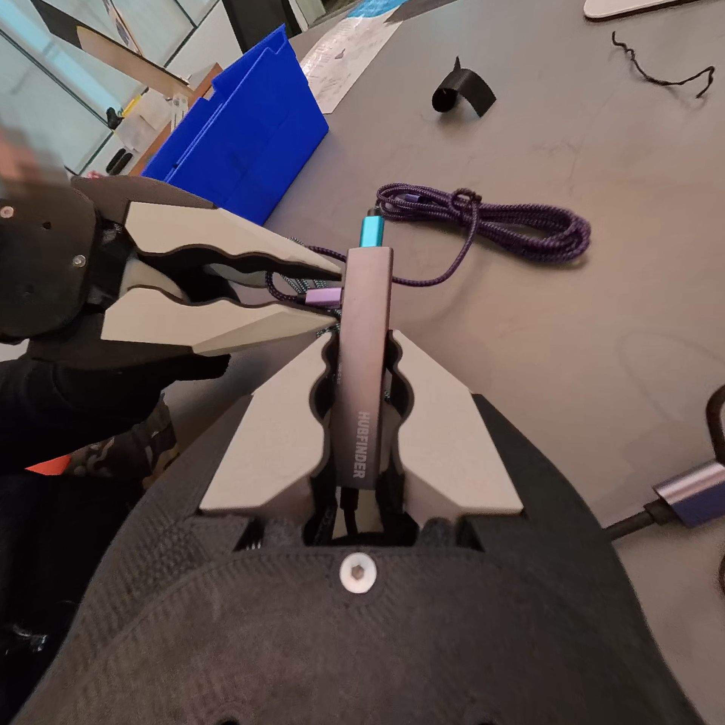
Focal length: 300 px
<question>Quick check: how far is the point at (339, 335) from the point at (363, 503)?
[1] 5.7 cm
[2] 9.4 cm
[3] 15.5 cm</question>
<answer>2</answer>
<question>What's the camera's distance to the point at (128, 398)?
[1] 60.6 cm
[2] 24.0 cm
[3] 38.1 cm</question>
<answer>2</answer>
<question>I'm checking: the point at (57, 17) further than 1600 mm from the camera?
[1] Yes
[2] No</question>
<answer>2</answer>
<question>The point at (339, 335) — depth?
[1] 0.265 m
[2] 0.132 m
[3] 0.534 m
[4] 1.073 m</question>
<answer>2</answer>
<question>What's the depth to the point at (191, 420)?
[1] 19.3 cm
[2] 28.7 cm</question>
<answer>2</answer>
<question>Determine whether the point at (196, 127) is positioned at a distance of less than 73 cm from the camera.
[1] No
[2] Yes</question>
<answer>2</answer>
